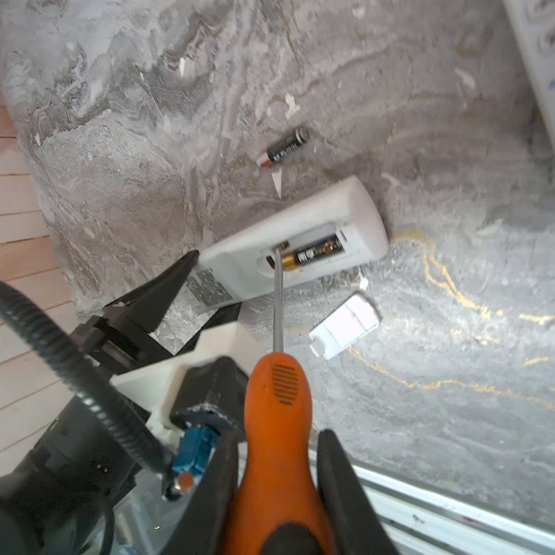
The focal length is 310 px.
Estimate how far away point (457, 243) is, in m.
0.171
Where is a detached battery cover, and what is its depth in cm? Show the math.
Position in the image: (345, 327)
Endpoints: (331, 312), (353, 342)
Size in pixels = sqrt((353 - 331)^2 + (342 - 312)^2) = 37 px
Real size: about 2.6 cm
Depth = focal length * real size / size in pixels = 310 * 2.6 / 37 = 21.8 cm
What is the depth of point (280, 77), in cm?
21.0
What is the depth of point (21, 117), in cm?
51.6
